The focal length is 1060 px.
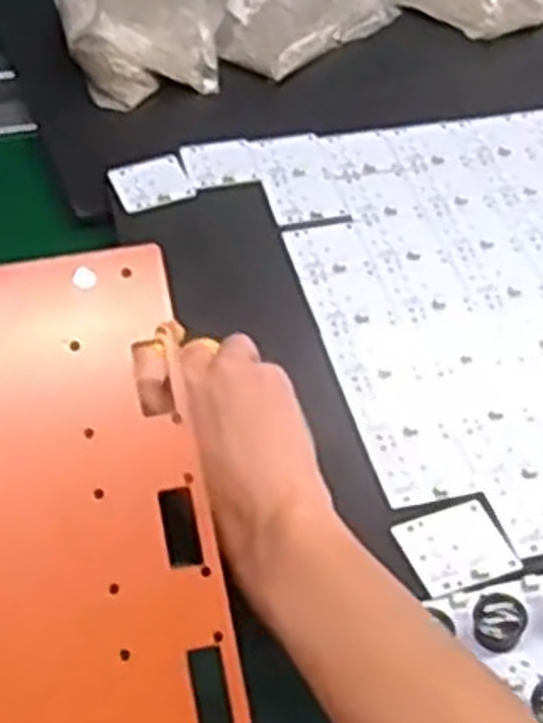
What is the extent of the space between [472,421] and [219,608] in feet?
0.722

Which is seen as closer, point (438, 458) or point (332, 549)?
point (332, 549)

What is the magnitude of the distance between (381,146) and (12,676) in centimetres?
47.2

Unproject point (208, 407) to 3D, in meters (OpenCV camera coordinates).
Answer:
(-0.028, 0.021, 0.466)

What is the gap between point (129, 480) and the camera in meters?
0.397

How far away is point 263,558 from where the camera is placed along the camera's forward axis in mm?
430

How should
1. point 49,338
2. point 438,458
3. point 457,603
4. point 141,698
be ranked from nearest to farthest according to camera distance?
point 141,698, point 49,338, point 457,603, point 438,458

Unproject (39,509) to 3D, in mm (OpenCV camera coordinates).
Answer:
(-86, 55, 389)

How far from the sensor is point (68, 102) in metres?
0.780

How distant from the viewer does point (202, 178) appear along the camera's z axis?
69.8 cm

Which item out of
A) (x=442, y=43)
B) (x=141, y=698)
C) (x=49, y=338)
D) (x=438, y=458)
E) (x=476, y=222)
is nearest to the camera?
(x=141, y=698)

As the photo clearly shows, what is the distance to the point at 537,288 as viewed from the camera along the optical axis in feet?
2.076

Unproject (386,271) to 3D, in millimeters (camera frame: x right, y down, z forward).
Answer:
(69, -54, 641)

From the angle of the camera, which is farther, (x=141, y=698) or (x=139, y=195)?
(x=139, y=195)

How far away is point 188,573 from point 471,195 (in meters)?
0.389

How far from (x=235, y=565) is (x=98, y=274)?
0.432 feet

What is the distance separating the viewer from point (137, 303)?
0.422 metres

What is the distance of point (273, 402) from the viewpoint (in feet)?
1.571

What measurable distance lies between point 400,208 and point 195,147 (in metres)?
0.146

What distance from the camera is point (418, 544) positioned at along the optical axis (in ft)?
1.632

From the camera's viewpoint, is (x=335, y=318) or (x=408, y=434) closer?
(x=408, y=434)

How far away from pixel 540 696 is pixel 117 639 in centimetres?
17.6

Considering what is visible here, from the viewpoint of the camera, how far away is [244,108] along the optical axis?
765 mm
